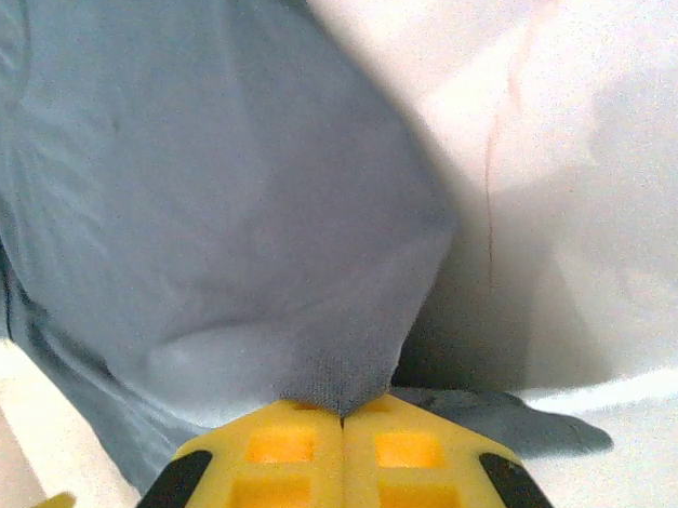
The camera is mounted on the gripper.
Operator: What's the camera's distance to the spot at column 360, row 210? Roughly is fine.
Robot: 20 cm, roughly.
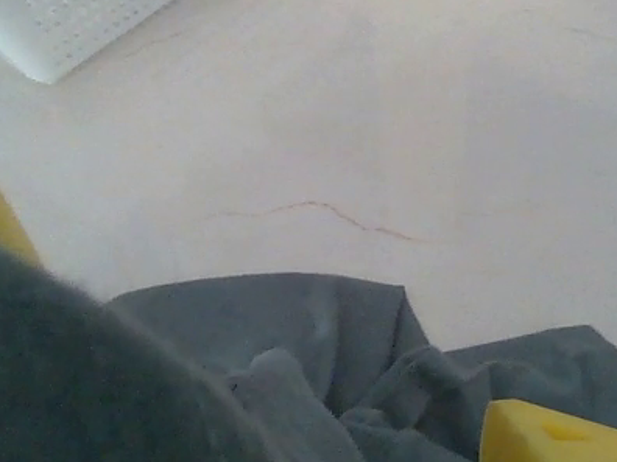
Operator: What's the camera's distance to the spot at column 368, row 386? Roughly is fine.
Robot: 27 cm, roughly.
